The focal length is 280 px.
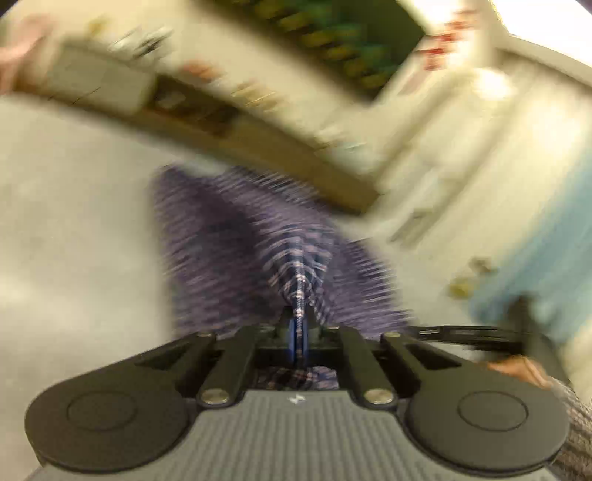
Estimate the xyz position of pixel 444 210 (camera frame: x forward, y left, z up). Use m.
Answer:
(2.027, -1.231, 0.328)

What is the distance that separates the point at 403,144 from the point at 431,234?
2.638 ft

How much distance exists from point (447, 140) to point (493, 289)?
115.5 cm

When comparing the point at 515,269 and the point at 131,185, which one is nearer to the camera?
the point at 131,185

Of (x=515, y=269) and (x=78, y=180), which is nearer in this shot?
(x=78, y=180)

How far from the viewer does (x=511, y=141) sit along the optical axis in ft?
5.109

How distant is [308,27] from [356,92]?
635 millimetres

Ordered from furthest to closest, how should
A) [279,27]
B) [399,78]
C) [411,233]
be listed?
[411,233] → [399,78] → [279,27]

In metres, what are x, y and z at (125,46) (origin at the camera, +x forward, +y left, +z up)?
(0.973, 0.940, 1.121)

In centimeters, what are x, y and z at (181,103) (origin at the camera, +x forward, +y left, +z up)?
(137.2, 68.6, 87.6)

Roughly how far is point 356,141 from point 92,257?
2123 mm

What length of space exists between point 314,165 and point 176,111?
91.7cm

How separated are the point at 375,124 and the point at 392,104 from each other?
221mm

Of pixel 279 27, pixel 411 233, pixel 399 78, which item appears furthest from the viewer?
pixel 411 233

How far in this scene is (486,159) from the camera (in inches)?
67.91

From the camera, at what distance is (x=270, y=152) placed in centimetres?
156.0

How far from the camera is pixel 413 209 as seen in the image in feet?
6.676

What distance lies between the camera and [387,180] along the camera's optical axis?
83.18 inches

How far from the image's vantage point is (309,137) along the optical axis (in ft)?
5.189

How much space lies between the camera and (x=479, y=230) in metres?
1.760

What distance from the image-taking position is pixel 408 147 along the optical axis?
2100mm

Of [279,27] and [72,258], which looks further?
[279,27]

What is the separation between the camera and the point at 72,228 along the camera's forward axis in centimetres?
19.3
